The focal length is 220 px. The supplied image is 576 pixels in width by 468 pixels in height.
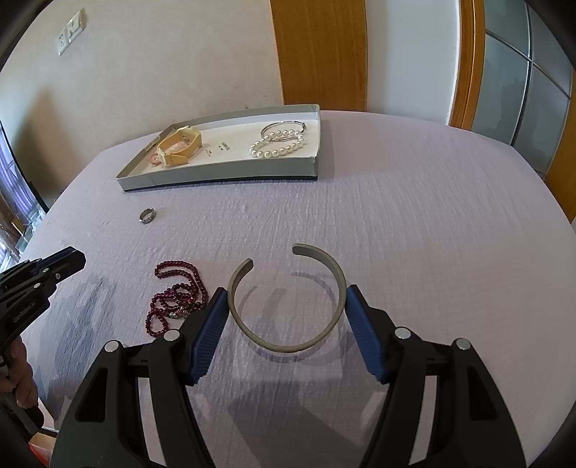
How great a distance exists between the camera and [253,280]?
6.45 inches

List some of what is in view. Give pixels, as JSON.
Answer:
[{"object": "open grey cuff bangle", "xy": [286, 296]}]

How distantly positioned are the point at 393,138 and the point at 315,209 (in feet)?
0.664

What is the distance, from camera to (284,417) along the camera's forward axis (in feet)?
0.324

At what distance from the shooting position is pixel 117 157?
402 millimetres

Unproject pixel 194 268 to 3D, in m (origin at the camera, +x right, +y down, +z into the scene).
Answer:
(-0.077, 0.028, 0.172)

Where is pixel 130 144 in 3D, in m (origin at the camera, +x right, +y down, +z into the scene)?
(-0.415, -0.238, 0.444)

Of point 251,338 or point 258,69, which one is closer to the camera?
point 251,338

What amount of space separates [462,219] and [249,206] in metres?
0.223

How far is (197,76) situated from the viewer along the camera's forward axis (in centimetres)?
36.0

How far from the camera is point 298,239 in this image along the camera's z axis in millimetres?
185

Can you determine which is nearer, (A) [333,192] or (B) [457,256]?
(B) [457,256]

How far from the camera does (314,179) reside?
0.771 feet

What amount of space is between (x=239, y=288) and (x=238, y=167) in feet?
0.440

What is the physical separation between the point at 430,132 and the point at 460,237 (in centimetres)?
25.5

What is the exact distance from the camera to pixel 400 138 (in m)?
0.292

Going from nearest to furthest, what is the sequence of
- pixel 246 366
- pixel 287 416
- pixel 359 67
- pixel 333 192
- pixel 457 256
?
1. pixel 287 416
2. pixel 246 366
3. pixel 457 256
4. pixel 333 192
5. pixel 359 67

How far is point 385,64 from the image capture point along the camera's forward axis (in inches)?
11.60
